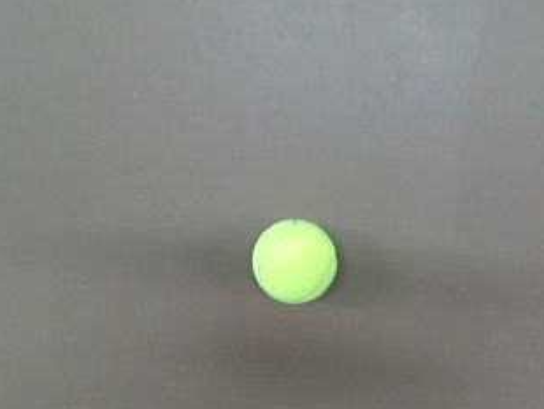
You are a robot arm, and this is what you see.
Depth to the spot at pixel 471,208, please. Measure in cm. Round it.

The spot at pixel 471,208 lies at roughly 54 centimeters from the camera.

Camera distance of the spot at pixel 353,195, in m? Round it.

The spot at pixel 353,195 has a depth from the camera of 0.55 meters.

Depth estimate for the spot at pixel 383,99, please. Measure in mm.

The range from the camera to the spot at pixel 383,99 is 538 millimeters.

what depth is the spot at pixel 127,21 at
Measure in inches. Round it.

The depth of the spot at pixel 127,21 is 22 inches.

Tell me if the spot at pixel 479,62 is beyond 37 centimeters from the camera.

Yes.

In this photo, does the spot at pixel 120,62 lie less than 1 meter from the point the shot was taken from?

Yes.

